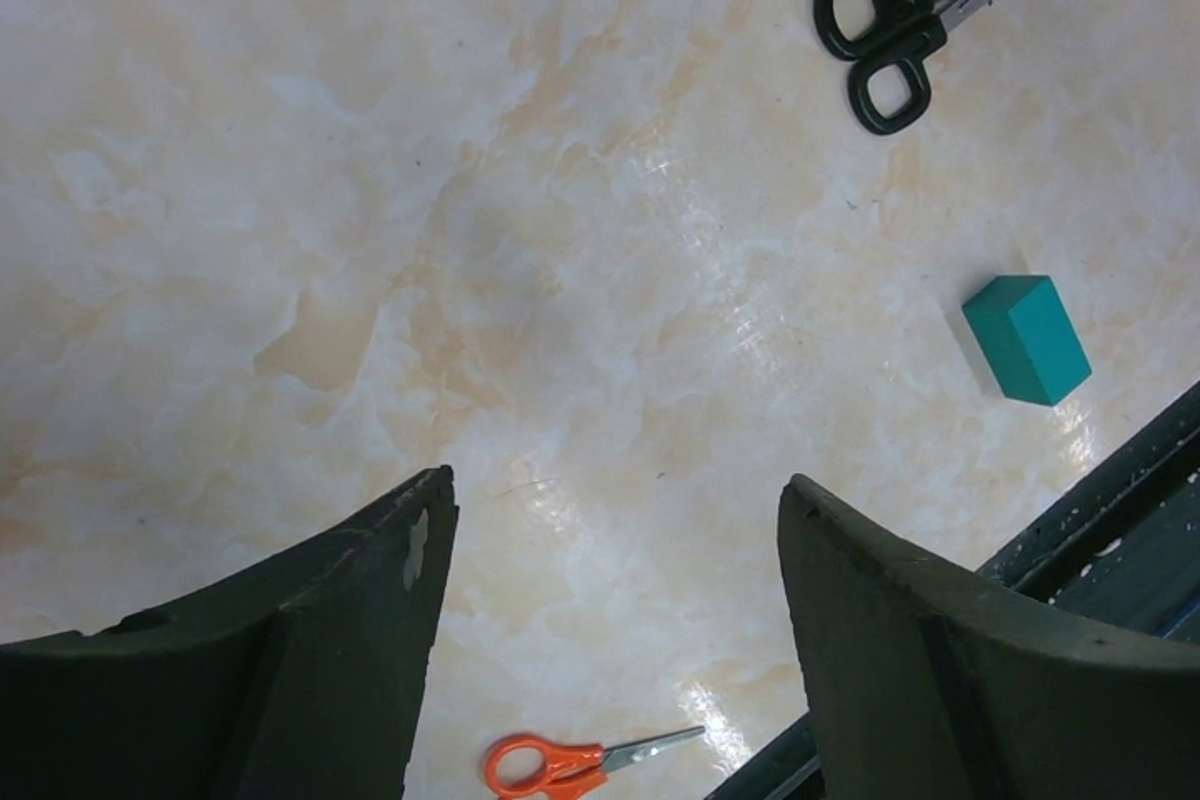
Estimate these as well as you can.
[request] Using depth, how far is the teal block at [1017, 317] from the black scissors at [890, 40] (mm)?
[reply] 118 mm
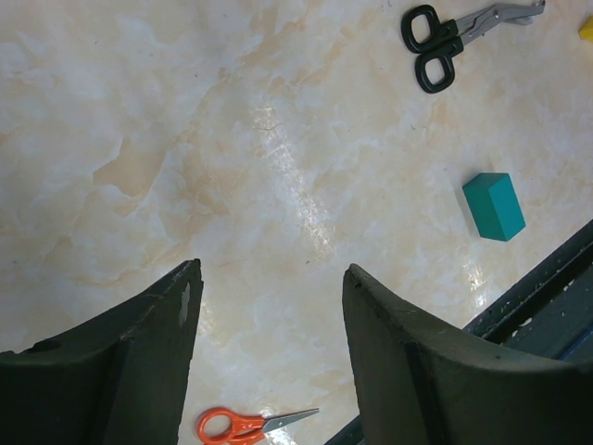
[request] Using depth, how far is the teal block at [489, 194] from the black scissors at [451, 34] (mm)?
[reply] 124 mm
